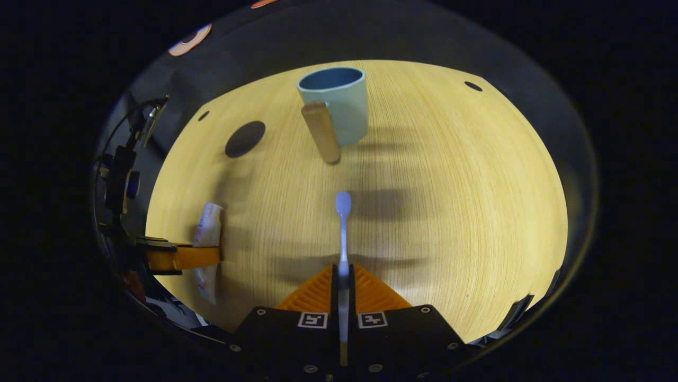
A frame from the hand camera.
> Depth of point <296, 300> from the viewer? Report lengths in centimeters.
9.0 centimeters
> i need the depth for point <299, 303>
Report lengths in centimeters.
8.7 centimeters
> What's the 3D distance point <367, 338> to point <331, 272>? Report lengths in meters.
0.081 meters
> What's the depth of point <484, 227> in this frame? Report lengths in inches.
6.4 inches
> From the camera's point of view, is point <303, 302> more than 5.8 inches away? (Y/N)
N
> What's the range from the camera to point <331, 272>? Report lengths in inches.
5.1 inches
